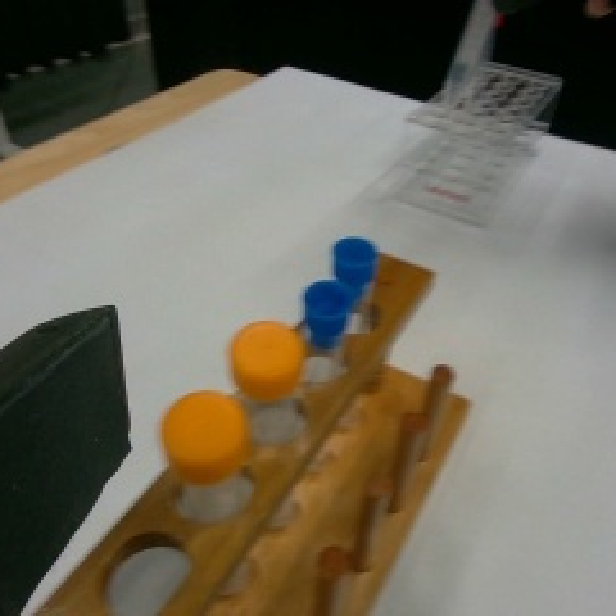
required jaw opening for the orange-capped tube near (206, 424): 1.9 cm
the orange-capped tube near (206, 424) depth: 13.2 cm
